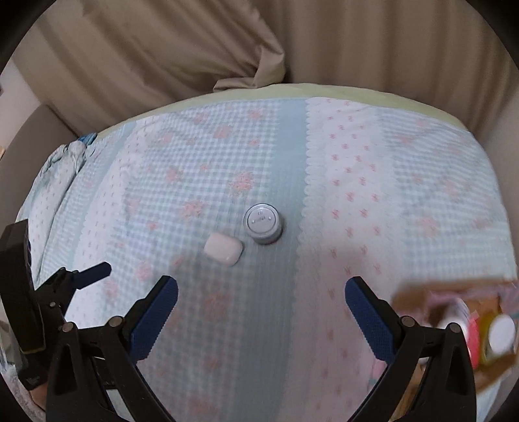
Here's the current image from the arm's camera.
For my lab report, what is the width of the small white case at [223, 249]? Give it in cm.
around 4.3 cm
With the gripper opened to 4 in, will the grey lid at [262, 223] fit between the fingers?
yep
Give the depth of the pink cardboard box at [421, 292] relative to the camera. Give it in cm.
around 20.7 cm
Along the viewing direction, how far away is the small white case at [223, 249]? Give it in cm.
around 29.9 cm
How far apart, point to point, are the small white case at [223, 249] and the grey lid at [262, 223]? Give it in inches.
around 3.0 in
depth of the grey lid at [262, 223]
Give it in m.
around 0.275 m
